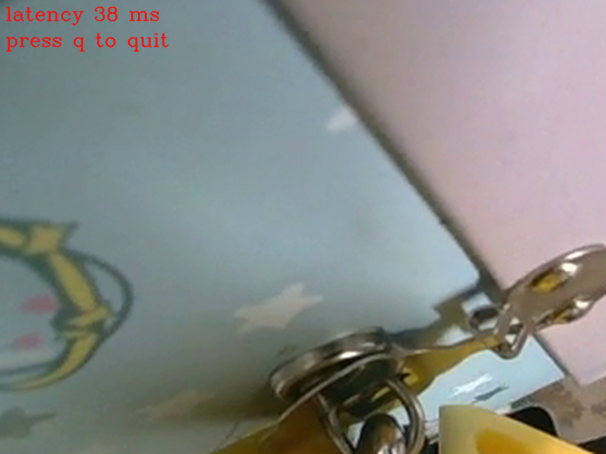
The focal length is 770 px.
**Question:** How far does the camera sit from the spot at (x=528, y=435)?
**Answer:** 3.2 inches.

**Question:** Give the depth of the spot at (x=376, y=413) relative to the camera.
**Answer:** 3.0 inches.

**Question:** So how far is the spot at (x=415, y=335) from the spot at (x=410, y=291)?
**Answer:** 0.4 inches.

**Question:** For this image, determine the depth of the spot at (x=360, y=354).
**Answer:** 3.0 inches.

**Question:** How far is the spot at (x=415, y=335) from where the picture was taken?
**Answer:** 3.0 inches.

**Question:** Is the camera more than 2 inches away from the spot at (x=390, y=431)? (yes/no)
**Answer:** Yes.

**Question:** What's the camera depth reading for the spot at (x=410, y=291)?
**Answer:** 2.6 inches.

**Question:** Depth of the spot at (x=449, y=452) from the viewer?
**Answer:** 3.1 inches.

